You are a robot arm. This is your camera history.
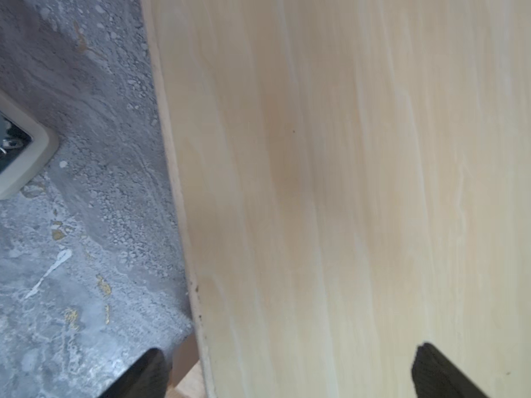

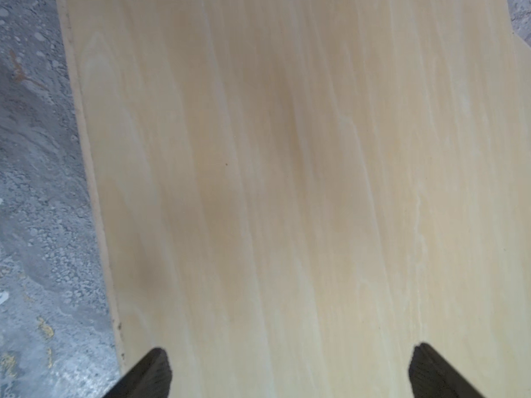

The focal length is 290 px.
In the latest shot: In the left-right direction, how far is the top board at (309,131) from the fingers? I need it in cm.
1.0 cm right.

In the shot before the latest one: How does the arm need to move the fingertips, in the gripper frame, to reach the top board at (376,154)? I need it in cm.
4.5 cm right; 3.7 cm up; 8.2 cm forward.

